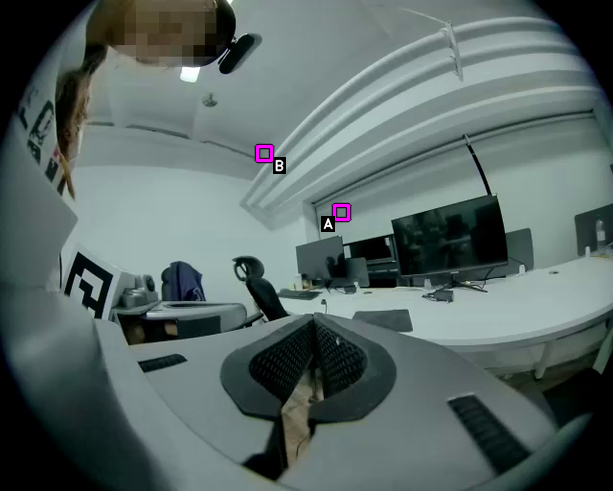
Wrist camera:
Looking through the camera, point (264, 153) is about two hundred twenty-seven centimetres away.
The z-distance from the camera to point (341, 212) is one hundred fifty-six centimetres.
